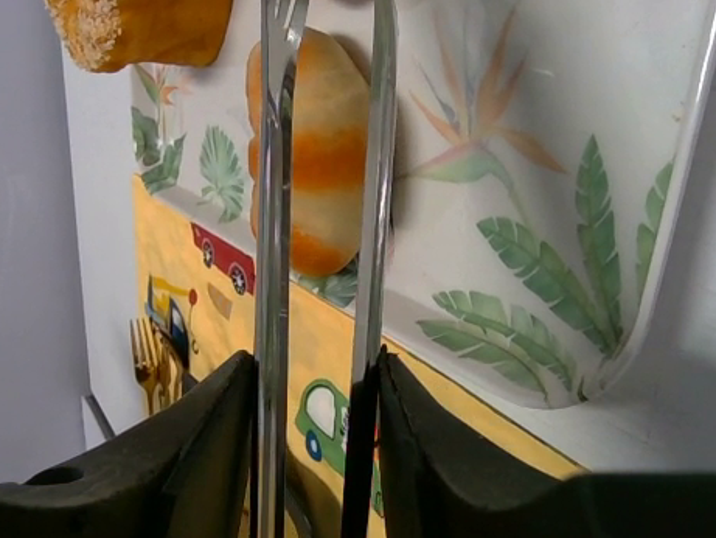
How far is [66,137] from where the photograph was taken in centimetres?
82.3

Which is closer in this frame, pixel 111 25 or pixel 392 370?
pixel 392 370

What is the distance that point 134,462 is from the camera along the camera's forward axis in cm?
7.8

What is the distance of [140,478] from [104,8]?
320mm

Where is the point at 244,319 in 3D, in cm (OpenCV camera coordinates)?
(-7.7, 3.4, 40.9)

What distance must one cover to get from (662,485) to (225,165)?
38.1 cm

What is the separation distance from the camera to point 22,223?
2.709 ft

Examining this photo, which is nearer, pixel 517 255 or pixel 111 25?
pixel 517 255

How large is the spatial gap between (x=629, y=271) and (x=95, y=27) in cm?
29.9

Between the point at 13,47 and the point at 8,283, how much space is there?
0.315 metres

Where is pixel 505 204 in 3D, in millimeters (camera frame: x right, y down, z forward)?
(51, -22, 213)

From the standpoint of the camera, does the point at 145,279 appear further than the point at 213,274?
Yes

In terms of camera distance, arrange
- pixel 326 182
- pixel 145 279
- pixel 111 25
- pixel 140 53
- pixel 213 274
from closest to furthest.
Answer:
pixel 326 182
pixel 111 25
pixel 140 53
pixel 213 274
pixel 145 279

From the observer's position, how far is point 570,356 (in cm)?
19.9

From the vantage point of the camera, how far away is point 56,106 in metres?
0.804

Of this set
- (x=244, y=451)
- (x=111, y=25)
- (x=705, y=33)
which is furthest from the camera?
(x=111, y=25)

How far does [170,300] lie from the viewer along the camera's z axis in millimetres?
533

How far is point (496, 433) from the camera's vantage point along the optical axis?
0.769 ft

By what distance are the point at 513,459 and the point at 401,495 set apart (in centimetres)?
1.8

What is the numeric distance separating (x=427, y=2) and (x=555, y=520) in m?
0.224

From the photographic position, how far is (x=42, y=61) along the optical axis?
0.779m

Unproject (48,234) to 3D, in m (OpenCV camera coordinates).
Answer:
(-0.437, -0.049, 0.849)

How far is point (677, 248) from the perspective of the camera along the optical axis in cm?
16.8
